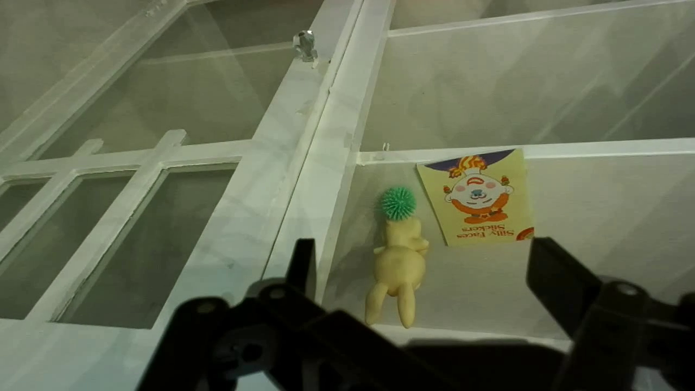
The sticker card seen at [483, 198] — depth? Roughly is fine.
44 cm

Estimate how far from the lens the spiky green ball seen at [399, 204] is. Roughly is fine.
44 cm

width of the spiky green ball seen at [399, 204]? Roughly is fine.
4 cm

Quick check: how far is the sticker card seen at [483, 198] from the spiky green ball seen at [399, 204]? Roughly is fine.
9 cm

